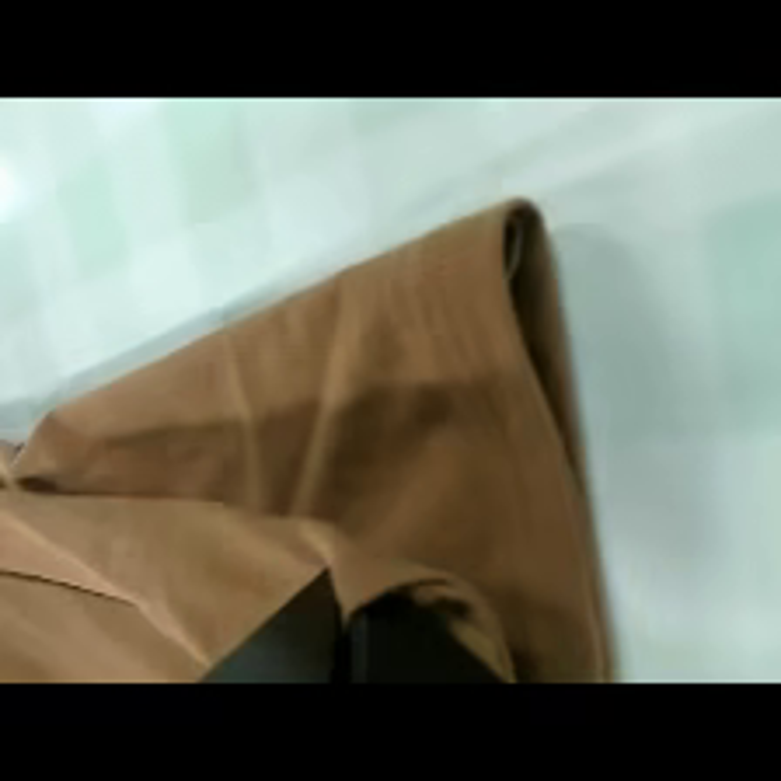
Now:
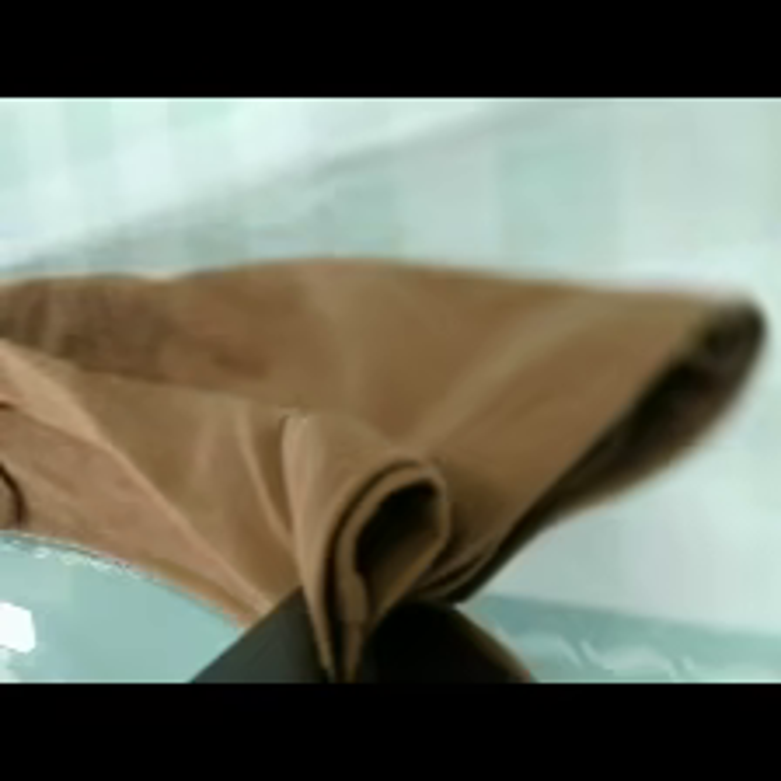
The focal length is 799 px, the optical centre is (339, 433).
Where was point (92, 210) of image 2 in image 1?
[29, 364]
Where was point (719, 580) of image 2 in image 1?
out of view
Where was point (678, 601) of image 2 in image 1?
out of view
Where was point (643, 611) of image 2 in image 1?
out of view
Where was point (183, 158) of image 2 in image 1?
[93, 311]
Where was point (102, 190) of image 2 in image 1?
[34, 342]
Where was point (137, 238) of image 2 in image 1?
[67, 395]
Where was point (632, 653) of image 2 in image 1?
out of view
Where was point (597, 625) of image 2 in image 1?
out of view
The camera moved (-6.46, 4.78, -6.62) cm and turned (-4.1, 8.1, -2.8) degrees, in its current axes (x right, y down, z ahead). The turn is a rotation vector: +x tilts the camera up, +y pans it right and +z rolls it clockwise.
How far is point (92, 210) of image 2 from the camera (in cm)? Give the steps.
In image 1: (29, 364)
Lens distortion: small
With the camera's turn undone = (29, 364) rotated by (4.1, -8.1, 2.8) degrees = (-108, 280)
Disparity in x = -108 - 92 = -200 px
Pixels from centre = -108 - 339 = -447 px
Depth = (focal length · move right - pixels from centre · move ahead) / disparity = (799 · (-6.46) - (-447) · (-6.62)) / (-200) = (-5161.54 - 2959.14) / (-200) = -8120.68 / (-200) = 40.6 cm
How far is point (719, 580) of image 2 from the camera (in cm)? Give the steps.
In image 1: out of view, so can't triangulate
Estimated depth ≈ 25.5 cm
